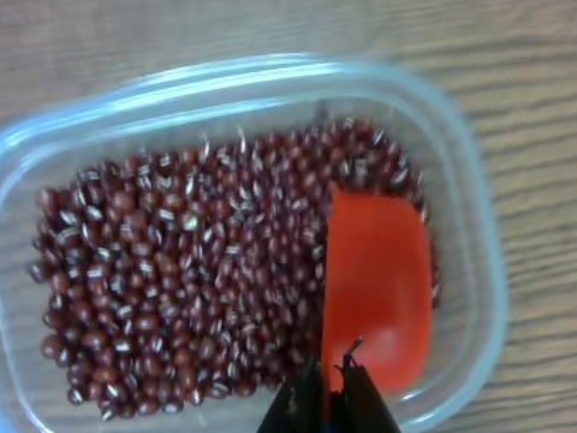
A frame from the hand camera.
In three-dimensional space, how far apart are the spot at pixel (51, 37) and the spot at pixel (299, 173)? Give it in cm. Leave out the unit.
12.9

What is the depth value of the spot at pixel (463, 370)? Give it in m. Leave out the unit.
0.201

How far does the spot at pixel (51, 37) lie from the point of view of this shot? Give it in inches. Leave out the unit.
8.3

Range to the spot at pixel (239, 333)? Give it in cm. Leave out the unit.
17.3

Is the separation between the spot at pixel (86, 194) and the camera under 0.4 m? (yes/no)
Yes

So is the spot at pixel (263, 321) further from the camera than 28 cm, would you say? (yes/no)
No

